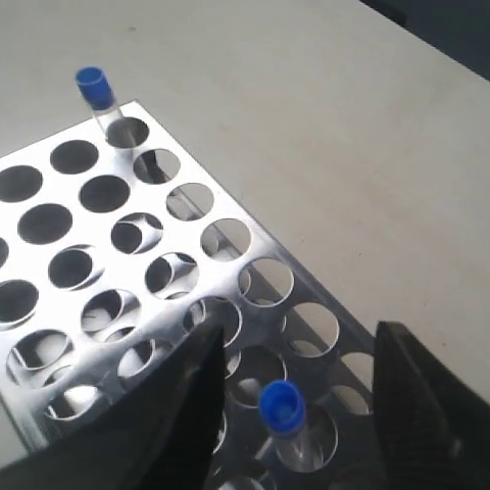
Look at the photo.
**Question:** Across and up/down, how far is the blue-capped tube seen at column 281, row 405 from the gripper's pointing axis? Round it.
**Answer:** Left 0.01 metres, down 0.02 metres

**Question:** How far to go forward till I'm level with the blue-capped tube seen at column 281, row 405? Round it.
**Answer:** 0.01 metres

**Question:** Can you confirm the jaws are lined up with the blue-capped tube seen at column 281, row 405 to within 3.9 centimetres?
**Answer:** Yep

